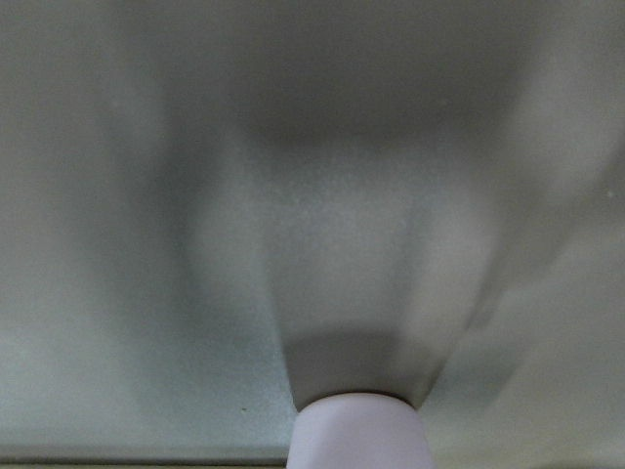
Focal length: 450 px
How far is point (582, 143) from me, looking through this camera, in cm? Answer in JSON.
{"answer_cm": 10.5}
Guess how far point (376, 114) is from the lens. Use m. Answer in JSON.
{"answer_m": 0.100}
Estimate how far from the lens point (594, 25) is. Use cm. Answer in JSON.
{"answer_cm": 8.6}
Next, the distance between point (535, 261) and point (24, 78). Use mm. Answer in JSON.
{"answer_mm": 139}
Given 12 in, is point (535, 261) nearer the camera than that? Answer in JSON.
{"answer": true}
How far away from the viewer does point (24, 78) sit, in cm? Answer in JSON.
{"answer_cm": 9.4}
